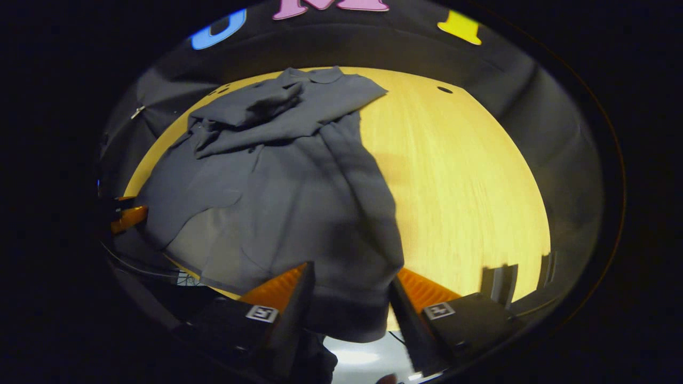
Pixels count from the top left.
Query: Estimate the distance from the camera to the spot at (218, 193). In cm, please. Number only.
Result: 18.1
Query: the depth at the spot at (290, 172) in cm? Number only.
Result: 19.2
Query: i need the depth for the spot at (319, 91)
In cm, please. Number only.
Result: 31.7
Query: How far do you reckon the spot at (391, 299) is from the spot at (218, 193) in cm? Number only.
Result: 23.3
